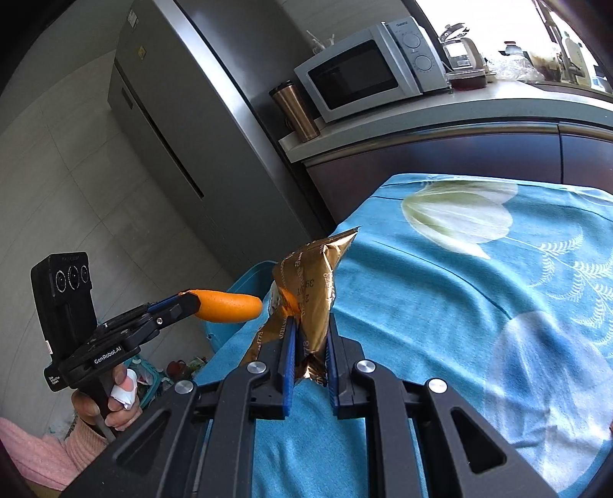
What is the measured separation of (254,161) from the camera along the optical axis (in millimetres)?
642

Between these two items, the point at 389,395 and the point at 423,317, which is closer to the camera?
the point at 389,395

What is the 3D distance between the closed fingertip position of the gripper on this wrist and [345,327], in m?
0.08

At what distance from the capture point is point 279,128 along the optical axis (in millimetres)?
658

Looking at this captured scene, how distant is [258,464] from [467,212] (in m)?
0.33

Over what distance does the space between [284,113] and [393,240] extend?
58.0 cm

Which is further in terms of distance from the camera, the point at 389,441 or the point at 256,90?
the point at 256,90

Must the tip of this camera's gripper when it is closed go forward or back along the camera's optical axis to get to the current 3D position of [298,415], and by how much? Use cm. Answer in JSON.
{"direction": "forward", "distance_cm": 3.0}

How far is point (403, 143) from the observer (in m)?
0.46

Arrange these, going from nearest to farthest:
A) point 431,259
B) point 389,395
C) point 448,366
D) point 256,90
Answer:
point 389,395
point 448,366
point 431,259
point 256,90

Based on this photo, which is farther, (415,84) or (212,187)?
(212,187)

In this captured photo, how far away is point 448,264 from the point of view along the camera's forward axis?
0.627 ft

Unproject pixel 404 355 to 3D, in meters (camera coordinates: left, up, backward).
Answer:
(-0.072, -0.067, -0.157)

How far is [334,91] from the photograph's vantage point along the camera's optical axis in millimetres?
614

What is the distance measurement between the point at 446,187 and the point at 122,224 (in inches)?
57.22

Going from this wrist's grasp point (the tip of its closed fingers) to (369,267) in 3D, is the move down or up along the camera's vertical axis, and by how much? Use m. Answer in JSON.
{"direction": "up", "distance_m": 0.034}

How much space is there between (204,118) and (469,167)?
0.76m

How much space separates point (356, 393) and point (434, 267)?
164mm

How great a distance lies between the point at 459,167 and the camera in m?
0.42

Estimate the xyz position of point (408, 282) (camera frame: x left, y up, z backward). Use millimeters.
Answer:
(-94, -16, -205)

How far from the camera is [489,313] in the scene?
5.45 inches

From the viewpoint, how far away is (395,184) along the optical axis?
0.34 m

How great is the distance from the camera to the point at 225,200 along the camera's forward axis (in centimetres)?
88.2

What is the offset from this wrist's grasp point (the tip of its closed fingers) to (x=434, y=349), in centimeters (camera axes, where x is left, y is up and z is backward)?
(-9.2, -2.5, -1.8)

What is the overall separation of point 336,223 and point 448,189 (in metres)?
0.54

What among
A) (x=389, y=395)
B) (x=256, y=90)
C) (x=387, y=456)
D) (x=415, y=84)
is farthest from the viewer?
(x=256, y=90)

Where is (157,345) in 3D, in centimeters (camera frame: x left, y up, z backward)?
(94.7, -50.3, -120.3)
